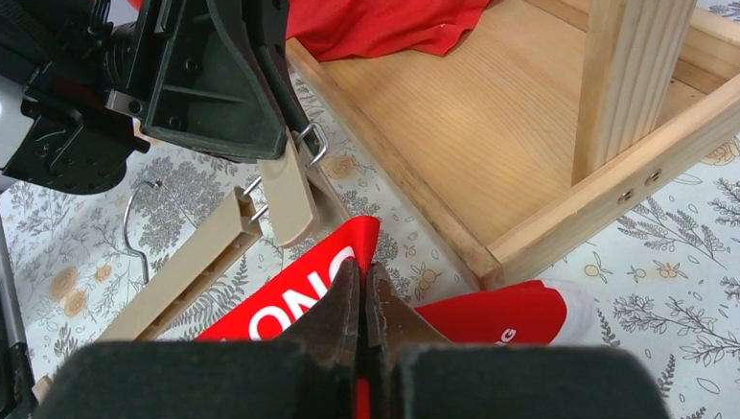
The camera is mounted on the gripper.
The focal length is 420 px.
<question>What's the as-the-crow-flies distance from the surface at [698, 250] to the surface at [353, 229], in millimeters? A rough figure will do.</question>
<answer>239</answer>
<question>Taking the surface at [353, 229] as the closer one, how much farther is the surface at [15, 109], in millimeters? A rough figure will do.</question>
<answer>101</answer>
<question>what is distance of the surface at [505, 151] to the camera
[millimeters] A rough figure will do.</question>
<answer>335</answer>
<question>Camera-to-surface at [497, 254] range, in millimeters? A rough figure will do.</question>
<answer>242</answer>
<question>Could you estimate how much farther the surface at [172, 244] is from the camera than the surface at [183, 37], in millimeters? A rough figure will do.</question>
<answer>211</answer>
<question>Compute the depth of the surface at [698, 250] in camera coordinates. [millimeters] A rough figure will do.</question>
<answer>257</answer>
